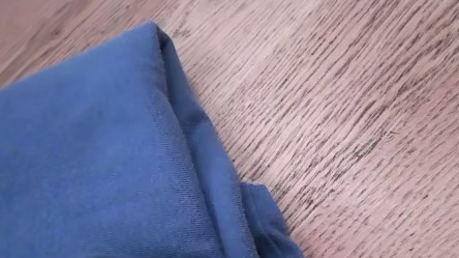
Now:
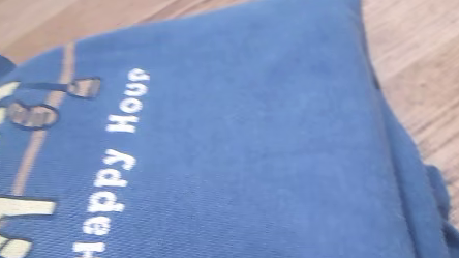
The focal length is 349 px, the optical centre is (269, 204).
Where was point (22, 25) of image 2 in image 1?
out of view
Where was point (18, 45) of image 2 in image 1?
out of view
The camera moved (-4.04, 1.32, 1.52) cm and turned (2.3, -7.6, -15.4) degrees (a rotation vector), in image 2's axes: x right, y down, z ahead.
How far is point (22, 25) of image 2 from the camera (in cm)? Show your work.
In image 1: out of view, so can't triangulate
Depth by eye ~ 26.5 cm
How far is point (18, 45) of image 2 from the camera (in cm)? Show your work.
In image 1: out of view, so can't triangulate
Depth by eye ~ 25.6 cm
